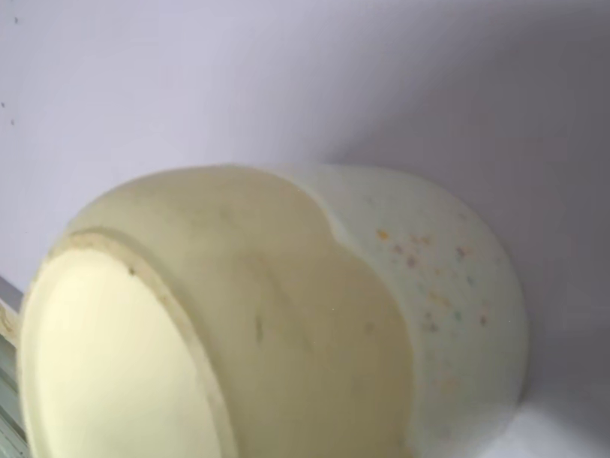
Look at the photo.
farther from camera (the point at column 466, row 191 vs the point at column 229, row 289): the point at column 466, row 191
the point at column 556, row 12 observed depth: 0.133 m
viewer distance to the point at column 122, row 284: 0.072 m
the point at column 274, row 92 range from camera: 0.173 m
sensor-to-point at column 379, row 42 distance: 0.154 m
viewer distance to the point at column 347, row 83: 0.159 m
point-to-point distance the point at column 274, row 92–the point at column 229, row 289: 0.113 m
